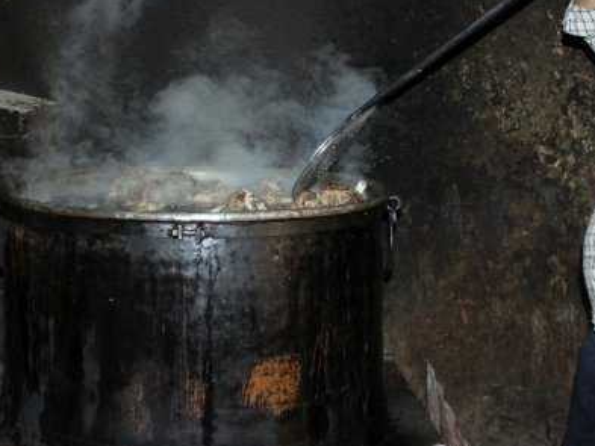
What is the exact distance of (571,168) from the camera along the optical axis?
4.17 meters

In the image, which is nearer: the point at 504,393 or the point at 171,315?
the point at 171,315

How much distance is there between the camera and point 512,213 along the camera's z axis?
4221 mm

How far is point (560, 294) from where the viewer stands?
14.1 feet

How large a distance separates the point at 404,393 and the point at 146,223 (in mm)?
1634

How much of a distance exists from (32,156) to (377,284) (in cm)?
183

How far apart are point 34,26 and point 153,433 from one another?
229 cm

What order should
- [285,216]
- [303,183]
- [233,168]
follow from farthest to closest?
[233,168] > [303,183] > [285,216]

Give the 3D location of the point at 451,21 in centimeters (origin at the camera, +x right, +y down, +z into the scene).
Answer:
(80, -104, 400)

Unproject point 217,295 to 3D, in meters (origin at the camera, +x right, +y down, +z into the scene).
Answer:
(-0.26, 0.23, 2.54)

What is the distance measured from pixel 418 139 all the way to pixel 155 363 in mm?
2077

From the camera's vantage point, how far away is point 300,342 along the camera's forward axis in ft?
8.70

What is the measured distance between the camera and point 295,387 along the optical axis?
8.75 ft

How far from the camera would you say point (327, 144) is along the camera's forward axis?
3245mm

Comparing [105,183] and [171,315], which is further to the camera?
[105,183]

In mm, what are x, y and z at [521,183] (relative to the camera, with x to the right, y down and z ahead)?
(1192, -212, 4189)

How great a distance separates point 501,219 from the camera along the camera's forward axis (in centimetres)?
423

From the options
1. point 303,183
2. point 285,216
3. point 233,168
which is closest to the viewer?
point 285,216

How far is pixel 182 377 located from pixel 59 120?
6.16ft

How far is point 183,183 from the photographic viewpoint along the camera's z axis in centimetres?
336

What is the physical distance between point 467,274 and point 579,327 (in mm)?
669

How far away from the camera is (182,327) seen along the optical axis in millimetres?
2562
